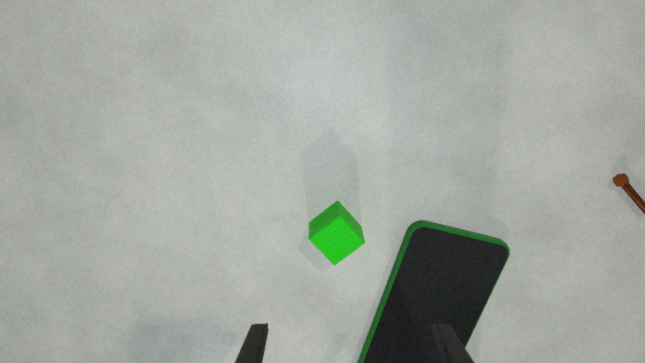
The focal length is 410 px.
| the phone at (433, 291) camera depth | 291 millimeters |
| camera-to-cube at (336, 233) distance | 255 millimeters |
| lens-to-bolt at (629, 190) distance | 269 millimeters |
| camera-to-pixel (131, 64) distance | 242 millimeters |
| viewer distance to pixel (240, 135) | 258 millimeters |
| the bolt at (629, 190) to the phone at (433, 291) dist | 143 millimeters |
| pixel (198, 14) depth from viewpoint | 234 millimeters |
